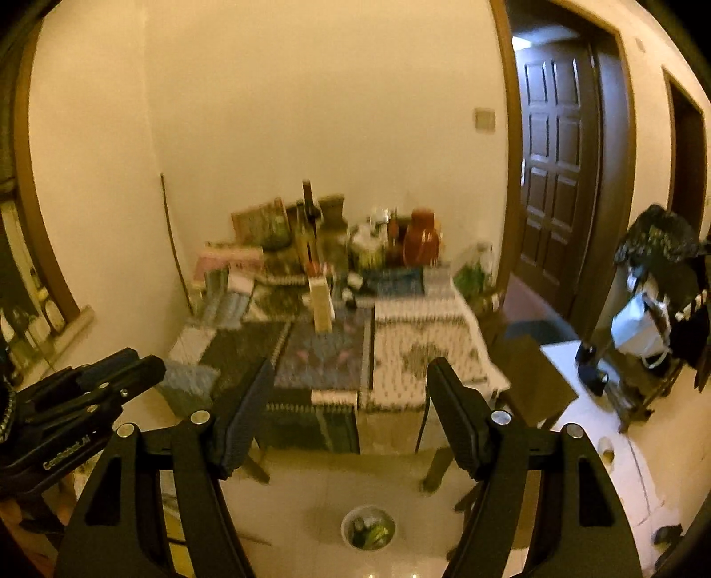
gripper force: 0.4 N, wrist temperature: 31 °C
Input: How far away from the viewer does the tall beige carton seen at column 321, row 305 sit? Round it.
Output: I'd say 0.63 m.
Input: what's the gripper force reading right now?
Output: 0.4 N
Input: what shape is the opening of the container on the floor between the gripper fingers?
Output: it's round.
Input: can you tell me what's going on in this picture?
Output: a robot gripper is facing a table covered in patterned cloths and crowded with jars and bottles, in a room with pale walls and a doorway on the right.
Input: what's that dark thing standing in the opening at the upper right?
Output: a dark paneled door
